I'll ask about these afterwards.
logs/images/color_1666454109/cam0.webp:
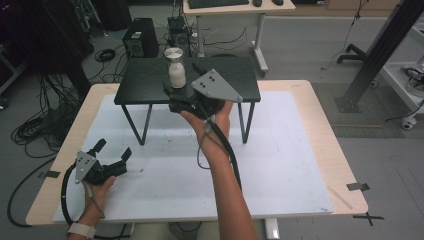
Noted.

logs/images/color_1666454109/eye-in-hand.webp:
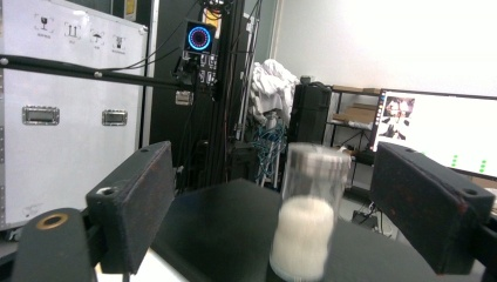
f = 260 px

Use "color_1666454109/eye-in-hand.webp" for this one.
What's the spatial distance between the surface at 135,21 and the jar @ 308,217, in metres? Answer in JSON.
{"estimate_m": 2.07}
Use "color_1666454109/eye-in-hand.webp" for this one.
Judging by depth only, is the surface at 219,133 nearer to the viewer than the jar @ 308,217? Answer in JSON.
{"estimate": false}
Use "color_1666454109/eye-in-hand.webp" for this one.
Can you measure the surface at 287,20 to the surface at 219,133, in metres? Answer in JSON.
{"estimate_m": 2.71}
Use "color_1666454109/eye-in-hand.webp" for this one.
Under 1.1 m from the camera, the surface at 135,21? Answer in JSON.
{"estimate": false}
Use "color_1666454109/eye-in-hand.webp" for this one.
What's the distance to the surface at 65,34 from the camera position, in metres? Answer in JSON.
{"estimate_m": 1.42}
